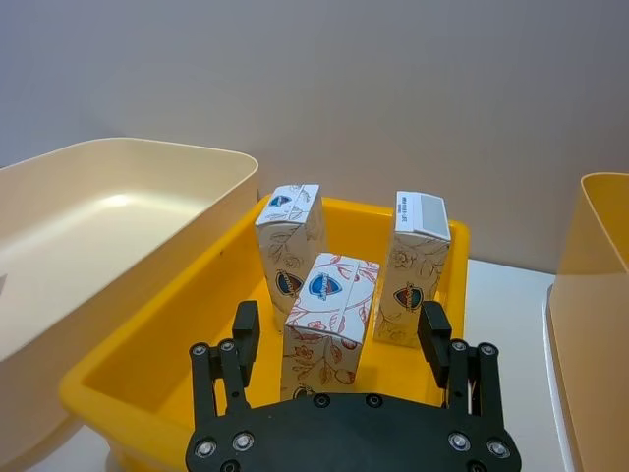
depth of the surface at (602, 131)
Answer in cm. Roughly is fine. approximately 31 cm
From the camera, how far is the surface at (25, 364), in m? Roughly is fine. approximately 0.19 m
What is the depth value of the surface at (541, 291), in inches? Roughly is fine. approximately 14 in
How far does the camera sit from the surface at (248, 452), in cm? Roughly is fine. approximately 11 cm
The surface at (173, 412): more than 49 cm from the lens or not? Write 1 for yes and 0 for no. 0
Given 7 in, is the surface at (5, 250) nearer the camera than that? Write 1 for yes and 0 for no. 0
